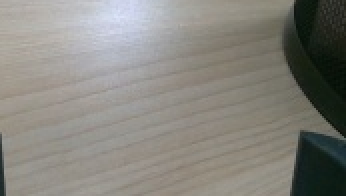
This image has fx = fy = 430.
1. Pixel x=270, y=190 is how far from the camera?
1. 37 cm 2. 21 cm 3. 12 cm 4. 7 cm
2
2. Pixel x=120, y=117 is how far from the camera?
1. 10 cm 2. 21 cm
2
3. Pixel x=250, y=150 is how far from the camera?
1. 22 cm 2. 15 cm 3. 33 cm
1
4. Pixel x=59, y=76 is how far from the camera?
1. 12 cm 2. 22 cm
2
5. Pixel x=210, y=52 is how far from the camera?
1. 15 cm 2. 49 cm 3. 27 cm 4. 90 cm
3
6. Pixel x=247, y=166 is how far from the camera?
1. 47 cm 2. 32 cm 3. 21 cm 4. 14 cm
3
